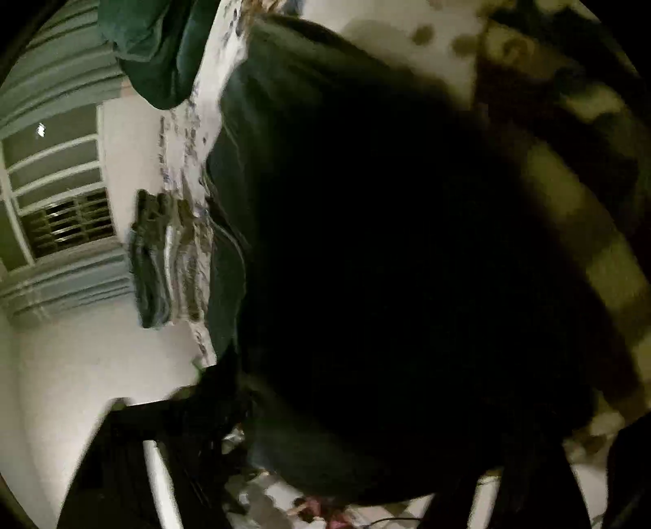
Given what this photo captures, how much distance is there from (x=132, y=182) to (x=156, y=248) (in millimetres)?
1604

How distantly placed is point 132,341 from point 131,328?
140mm

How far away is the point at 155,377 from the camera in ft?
6.123

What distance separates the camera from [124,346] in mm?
1825

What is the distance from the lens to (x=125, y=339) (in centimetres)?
186.3

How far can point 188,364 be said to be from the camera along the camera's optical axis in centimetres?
205.9

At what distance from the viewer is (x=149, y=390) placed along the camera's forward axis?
5.821 ft

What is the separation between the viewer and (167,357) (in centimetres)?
201.5

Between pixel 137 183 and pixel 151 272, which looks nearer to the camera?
pixel 151 272

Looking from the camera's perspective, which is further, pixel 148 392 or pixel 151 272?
pixel 148 392

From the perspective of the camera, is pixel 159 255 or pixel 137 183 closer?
pixel 159 255

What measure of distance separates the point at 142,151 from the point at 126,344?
1.870m

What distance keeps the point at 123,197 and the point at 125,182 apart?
0.141m

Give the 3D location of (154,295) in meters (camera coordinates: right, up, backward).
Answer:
(-0.383, -0.051, -0.449)

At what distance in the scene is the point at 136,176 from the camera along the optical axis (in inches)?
53.05

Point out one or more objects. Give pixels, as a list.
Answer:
- barred window (61,220)

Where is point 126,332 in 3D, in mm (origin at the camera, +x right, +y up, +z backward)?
(-2104, -627, -1899)

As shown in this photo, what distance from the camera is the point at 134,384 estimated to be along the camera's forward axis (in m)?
1.727
